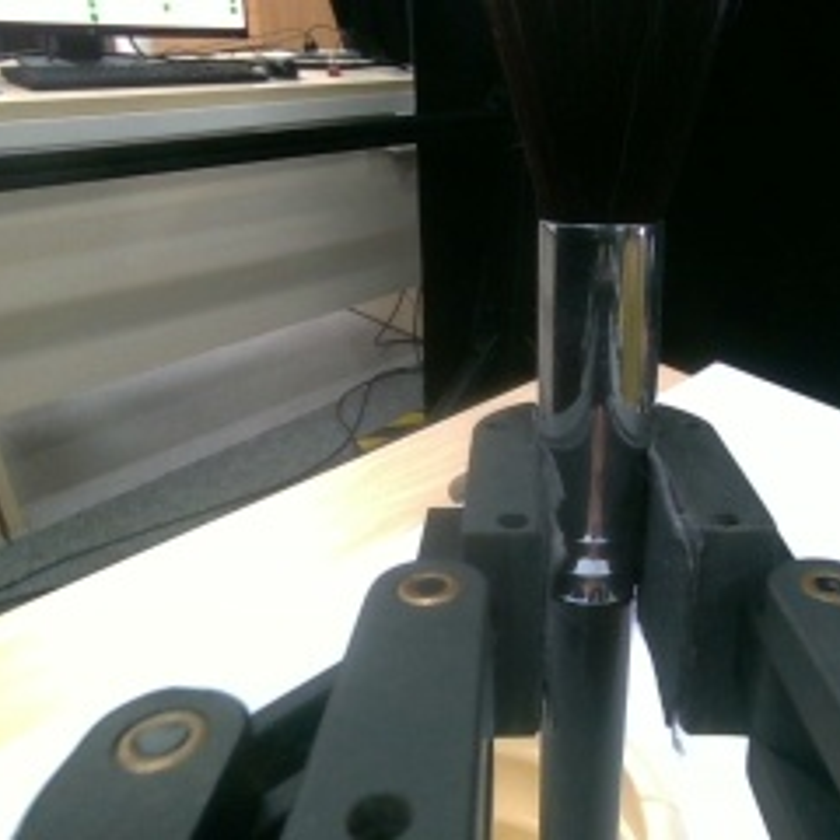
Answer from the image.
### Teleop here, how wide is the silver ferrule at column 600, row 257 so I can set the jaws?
My estimate is 1.3 centimetres.

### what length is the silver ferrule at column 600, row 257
It's about 4.4 centimetres long.

